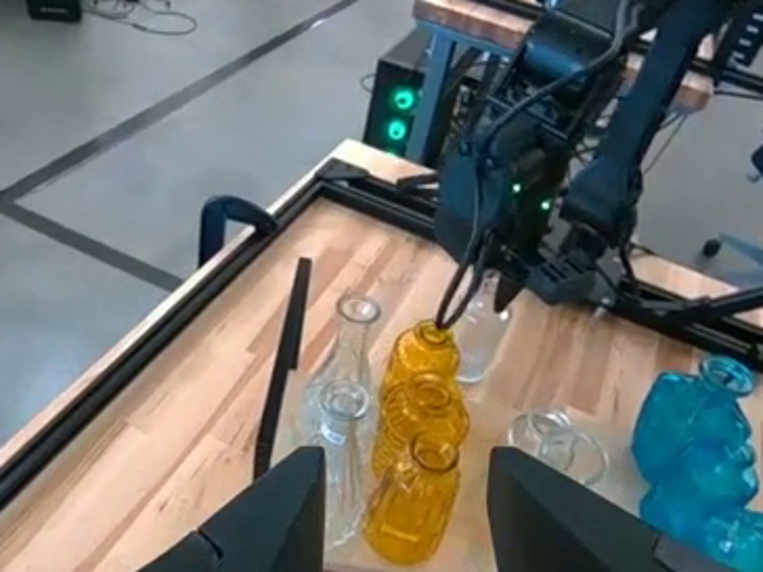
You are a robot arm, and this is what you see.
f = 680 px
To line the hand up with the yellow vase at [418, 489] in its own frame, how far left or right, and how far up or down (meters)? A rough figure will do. You'd move 0.03 m right and 0.20 m down.
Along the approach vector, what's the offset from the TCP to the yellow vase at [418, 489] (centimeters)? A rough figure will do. 33 cm from the fingertips.
